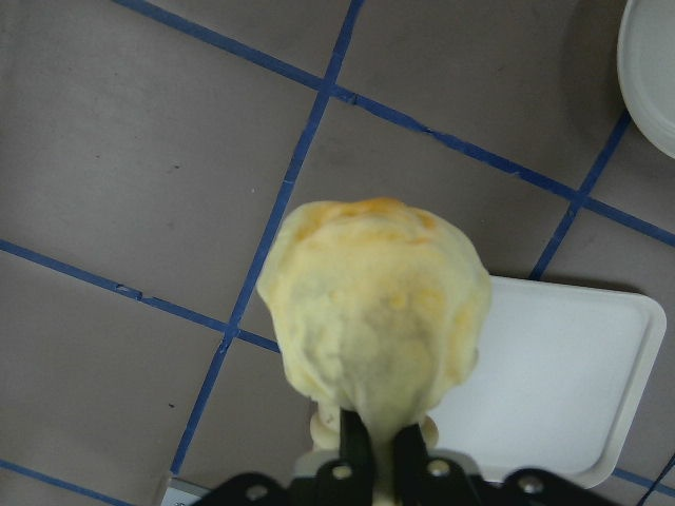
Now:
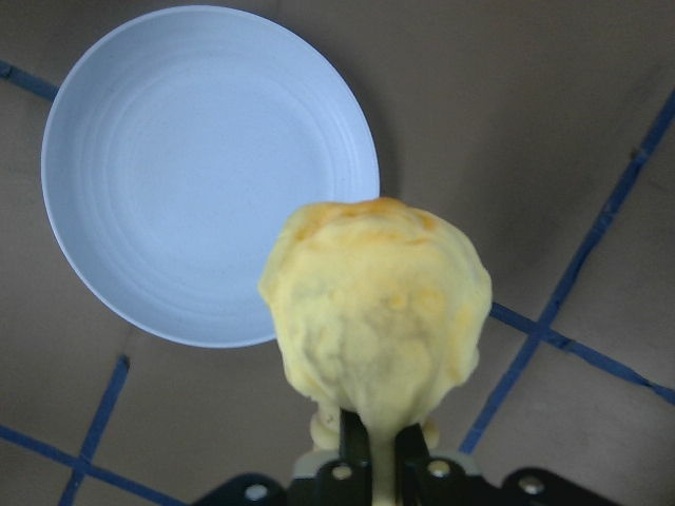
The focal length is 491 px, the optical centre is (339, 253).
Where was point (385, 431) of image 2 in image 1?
moved
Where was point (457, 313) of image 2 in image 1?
moved
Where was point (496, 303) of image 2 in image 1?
[284, 61]
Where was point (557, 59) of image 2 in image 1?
out of view
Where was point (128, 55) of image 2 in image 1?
out of view
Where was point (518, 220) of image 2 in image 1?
out of view
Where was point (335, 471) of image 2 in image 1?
on the gripper
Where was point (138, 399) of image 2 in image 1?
[7, 171]
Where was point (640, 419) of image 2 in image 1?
[425, 163]
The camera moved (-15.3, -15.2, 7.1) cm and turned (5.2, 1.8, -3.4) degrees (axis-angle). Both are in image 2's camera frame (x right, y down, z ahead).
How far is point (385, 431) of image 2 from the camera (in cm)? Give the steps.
Match in image 1: it moved, so can't triangulate
Depth ≈ 13.8 cm
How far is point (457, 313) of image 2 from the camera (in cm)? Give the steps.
Match in image 1: it moved, so can't triangulate
Depth ≈ 15.0 cm
